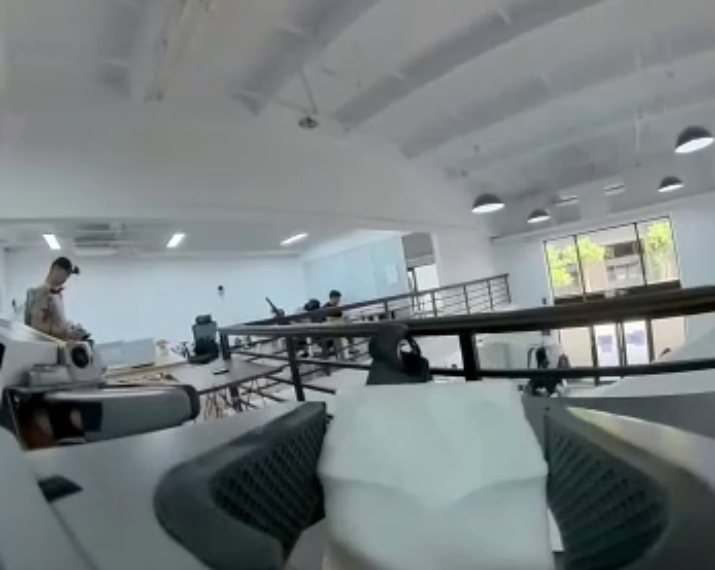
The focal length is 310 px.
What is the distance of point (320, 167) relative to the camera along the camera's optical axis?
14.616 ft

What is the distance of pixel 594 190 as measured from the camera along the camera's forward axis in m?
5.252

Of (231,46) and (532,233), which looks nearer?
(231,46)

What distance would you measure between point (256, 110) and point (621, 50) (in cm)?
486.1

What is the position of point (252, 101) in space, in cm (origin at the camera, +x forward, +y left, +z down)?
(362.4, 142.1, -225.3)

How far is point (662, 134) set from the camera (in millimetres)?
3753

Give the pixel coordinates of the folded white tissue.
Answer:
(437, 527)

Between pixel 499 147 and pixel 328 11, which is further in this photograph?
pixel 499 147

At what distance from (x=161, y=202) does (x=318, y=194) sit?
2025 millimetres

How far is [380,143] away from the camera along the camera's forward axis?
16.884ft

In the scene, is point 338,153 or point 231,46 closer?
point 231,46

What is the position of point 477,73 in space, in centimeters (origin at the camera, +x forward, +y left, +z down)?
(337.2, -145.7, -283.6)

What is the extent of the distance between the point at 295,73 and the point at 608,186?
6.431 meters

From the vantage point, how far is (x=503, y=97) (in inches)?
154.70

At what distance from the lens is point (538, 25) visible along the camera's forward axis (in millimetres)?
2258

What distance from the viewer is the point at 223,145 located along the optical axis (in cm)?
361.5

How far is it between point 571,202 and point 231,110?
674.6 cm

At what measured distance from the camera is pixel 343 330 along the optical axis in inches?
68.55
